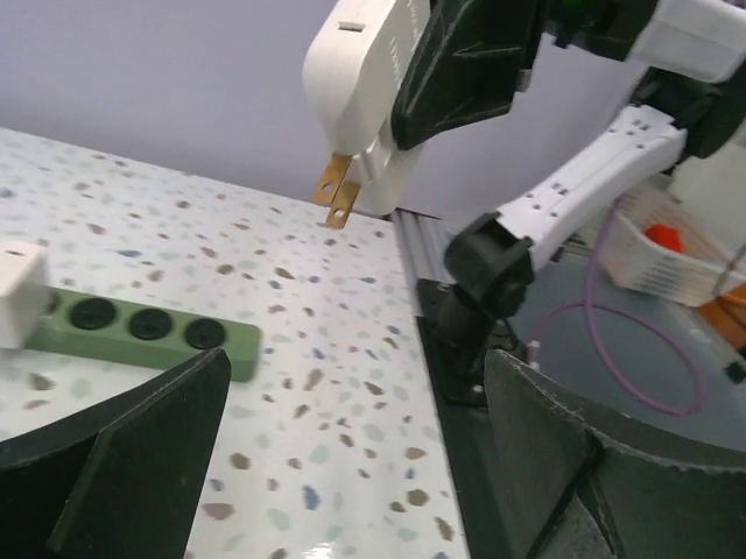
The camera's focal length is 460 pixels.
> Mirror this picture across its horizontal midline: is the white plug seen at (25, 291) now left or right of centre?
left
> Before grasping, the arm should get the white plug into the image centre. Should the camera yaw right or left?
left
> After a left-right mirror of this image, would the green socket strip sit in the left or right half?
right
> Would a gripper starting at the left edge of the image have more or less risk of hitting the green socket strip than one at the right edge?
more
